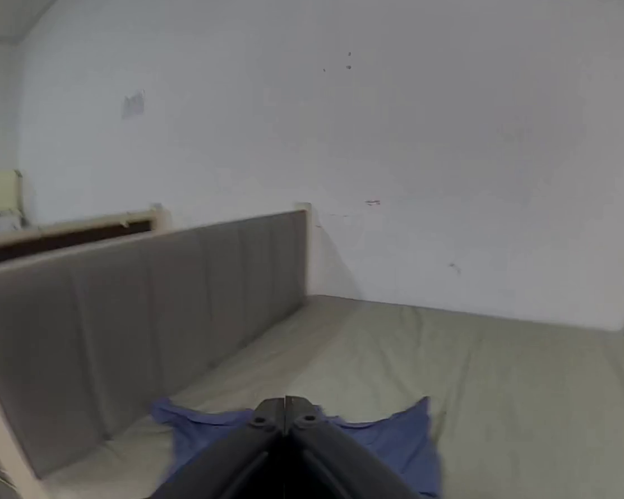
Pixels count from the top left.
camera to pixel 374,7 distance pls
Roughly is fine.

~41 in.

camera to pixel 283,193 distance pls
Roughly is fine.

~53 in.

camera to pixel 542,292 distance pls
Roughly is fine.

~40 in.

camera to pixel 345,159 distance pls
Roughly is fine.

~48 in.

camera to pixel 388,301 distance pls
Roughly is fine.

~49 in.

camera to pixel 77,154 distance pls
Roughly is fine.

~73 in.

